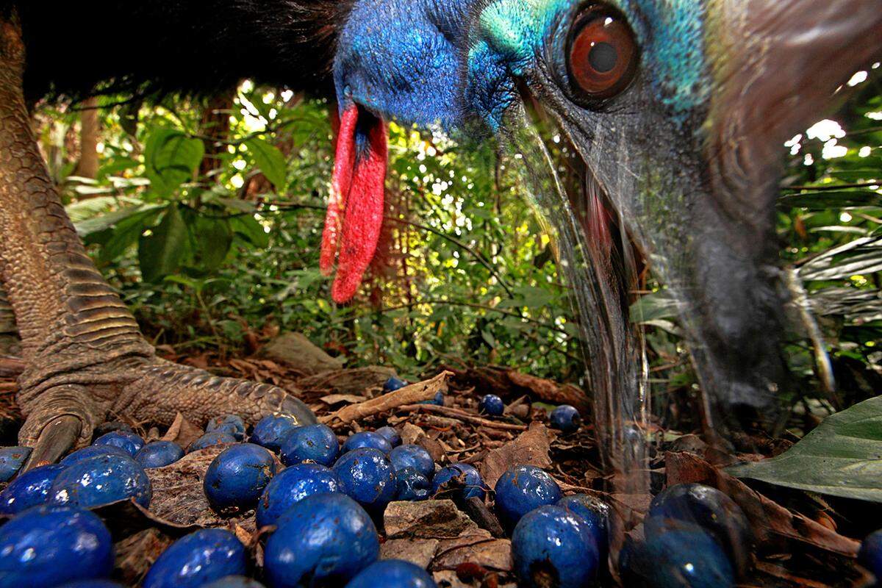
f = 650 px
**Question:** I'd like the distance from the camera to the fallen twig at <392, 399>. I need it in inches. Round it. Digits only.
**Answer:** 14

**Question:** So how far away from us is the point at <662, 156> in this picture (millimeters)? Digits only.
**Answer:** 180

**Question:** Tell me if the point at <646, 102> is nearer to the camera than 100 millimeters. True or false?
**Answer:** False

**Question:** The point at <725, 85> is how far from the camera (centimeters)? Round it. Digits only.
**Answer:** 17

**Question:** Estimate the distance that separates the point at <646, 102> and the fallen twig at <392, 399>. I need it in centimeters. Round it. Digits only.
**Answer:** 21

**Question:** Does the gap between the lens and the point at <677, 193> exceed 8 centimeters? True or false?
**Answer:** True

